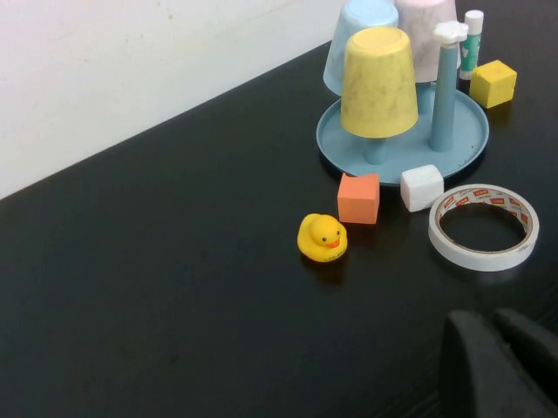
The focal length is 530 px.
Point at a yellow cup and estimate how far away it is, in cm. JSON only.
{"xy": [378, 96], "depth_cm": 51.0}
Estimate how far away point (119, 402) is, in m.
0.426
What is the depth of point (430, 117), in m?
0.652
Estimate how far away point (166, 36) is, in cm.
67.1
